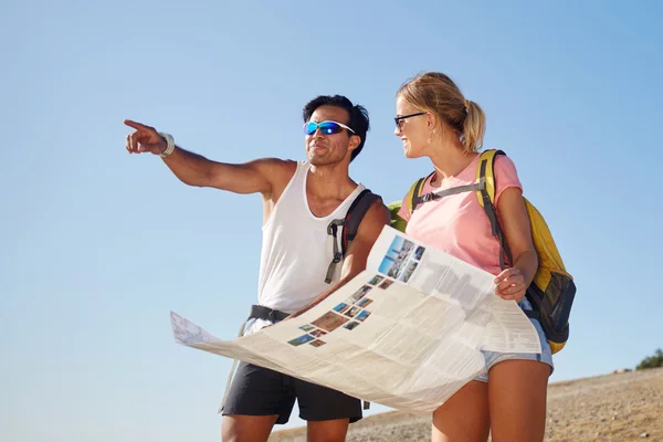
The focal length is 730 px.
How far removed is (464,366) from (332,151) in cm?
187

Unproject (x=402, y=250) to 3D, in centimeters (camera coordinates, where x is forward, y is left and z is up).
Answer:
(260, -25, -10)

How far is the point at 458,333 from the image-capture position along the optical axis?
2.95m

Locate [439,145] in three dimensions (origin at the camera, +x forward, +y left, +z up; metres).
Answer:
(3.52, -0.52, 0.36)

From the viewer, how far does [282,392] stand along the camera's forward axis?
13.6 feet

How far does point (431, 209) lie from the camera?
3.37 metres

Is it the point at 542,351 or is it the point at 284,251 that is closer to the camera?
the point at 542,351

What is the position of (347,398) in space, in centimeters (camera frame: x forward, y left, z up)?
(414, -9, -100)

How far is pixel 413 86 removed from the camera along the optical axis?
356 cm

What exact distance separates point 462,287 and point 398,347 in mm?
412

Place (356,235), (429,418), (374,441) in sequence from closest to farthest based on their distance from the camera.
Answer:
(356,235)
(374,441)
(429,418)

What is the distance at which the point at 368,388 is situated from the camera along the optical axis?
3262mm

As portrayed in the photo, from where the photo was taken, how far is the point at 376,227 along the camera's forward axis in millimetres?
4094

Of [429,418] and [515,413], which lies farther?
[429,418]

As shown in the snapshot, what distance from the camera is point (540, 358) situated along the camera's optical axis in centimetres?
297

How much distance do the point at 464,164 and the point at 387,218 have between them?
0.84 metres

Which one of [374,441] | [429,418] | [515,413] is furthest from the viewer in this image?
[429,418]

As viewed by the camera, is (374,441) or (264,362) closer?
(264,362)

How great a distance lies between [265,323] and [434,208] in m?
1.23

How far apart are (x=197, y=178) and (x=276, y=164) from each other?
516 millimetres

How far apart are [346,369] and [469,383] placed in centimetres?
54

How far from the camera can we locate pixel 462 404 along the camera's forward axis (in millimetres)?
3188

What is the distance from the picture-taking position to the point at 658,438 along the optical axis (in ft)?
26.2
